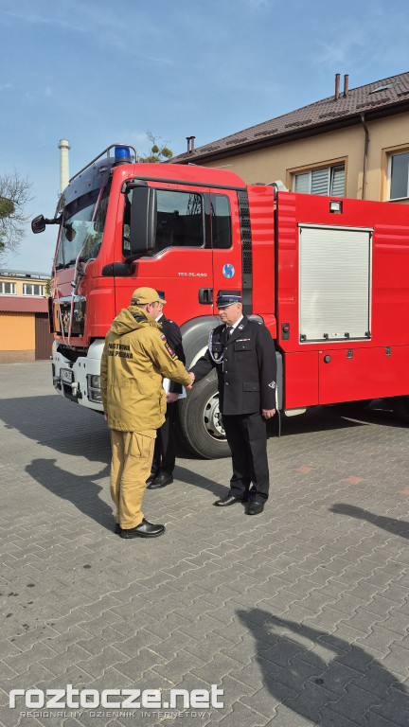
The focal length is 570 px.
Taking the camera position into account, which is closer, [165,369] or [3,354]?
[165,369]

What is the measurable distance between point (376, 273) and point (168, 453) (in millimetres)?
3671

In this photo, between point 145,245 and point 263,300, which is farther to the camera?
point 263,300

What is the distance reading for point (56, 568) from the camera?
373 cm

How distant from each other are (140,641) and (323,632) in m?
0.94

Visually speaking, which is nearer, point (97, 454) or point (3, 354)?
point (97, 454)

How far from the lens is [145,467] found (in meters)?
4.16

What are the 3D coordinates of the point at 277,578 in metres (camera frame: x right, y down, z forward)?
(0.46, 1.35, 3.55)

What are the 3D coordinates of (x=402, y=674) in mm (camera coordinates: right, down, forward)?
(908, 1423, 2594)

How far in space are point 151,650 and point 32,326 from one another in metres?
22.9

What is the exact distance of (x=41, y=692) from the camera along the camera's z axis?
249 centimetres

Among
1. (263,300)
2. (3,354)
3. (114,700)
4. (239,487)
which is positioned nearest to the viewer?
(114,700)

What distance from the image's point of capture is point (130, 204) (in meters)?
5.72

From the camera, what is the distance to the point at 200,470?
6.08 meters

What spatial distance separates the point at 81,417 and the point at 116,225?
15.0 feet

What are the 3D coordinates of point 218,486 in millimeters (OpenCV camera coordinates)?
(134, 1196, 5527)

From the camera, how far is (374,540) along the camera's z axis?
4.16 m

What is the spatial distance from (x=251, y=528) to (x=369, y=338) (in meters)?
3.66

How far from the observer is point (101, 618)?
10.2 ft

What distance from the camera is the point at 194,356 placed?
5938 millimetres

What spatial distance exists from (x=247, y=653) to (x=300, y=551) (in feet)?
4.29

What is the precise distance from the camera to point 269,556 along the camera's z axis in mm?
3891

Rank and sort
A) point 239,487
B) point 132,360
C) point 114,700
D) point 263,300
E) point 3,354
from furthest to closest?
point 3,354
point 263,300
point 239,487
point 132,360
point 114,700
